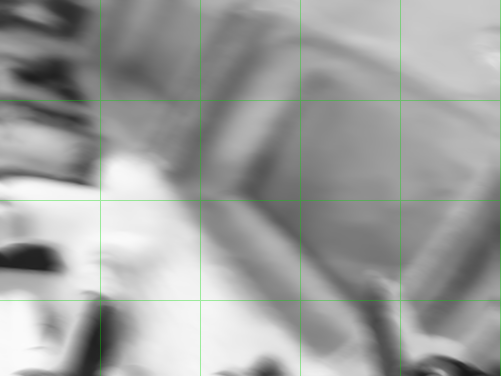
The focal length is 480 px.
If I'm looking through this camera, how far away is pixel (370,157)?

44.9 centimetres

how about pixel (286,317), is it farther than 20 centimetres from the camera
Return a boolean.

true

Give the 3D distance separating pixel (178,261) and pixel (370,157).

46.9 centimetres

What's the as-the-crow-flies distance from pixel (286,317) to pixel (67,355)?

28.5 centimetres

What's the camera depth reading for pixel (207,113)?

50.1 centimetres

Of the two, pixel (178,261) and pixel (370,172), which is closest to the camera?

pixel (370,172)

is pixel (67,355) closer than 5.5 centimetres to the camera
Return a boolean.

false

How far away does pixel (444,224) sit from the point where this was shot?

38.9 centimetres

